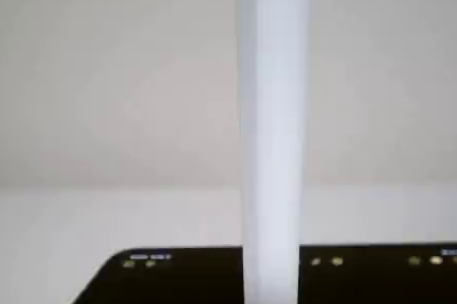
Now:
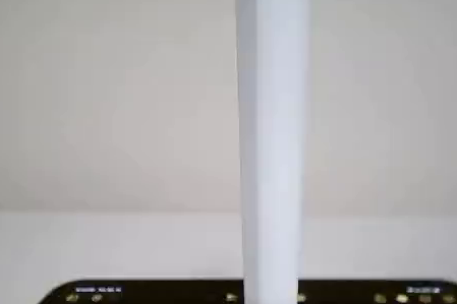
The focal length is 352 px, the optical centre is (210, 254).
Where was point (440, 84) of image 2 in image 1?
[453, 54]
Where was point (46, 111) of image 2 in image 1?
[65, 94]
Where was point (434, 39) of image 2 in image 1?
[447, 8]
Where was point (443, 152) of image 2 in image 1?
[456, 121]
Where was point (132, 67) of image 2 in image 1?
[147, 47]
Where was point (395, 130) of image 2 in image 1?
[408, 101]
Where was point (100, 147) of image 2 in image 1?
[118, 128]
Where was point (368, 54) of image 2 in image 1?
[382, 24]
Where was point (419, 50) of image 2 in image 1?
[433, 19]
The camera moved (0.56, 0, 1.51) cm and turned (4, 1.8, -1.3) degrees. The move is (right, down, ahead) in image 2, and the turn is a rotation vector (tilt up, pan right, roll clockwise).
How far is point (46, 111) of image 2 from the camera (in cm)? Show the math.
Match in image 1: (65, 94)
Lens distortion: small
With the camera's turn undone = (65, 94) rotated by (-4, -1.8, 1.3) degrees = (60, 118)
Parallax in x = 60 − 46 = 14 px
Pixels from centre = 60 − 210 = -150 px
Depth = (focal length × move right − pixels from centre × move ahead) ÷ parallax = (352 × 0.56 − (-150) × 1.51) ÷ 14 = (197.12 − (-226.5)) ÷ 14 = 423.62 ÷ 14 = 30.3 cm
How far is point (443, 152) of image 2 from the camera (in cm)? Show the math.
Match in image 1: (456, 121)
Lens distortion: small
With the camera's turn undone = (456, 121) rotated by (-4, -1.8, 1.3) degrees = (437, 156)
Parallax in x = 437 − 443 = -6 px, too small to triangulate
Depth by eye ≈ 29.1 cm
